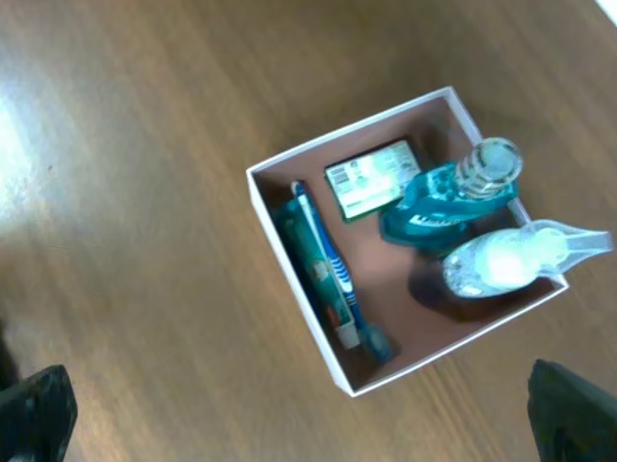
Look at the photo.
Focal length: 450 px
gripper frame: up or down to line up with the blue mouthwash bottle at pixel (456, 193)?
down
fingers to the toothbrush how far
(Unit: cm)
33.5cm
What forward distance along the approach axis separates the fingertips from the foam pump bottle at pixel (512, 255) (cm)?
20.0cm
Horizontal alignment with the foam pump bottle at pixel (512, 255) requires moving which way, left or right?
right
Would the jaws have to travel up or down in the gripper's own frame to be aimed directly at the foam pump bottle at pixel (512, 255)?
down
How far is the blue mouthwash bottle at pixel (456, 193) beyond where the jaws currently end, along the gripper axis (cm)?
22.4cm
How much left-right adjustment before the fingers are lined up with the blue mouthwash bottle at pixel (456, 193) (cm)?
11.4cm right
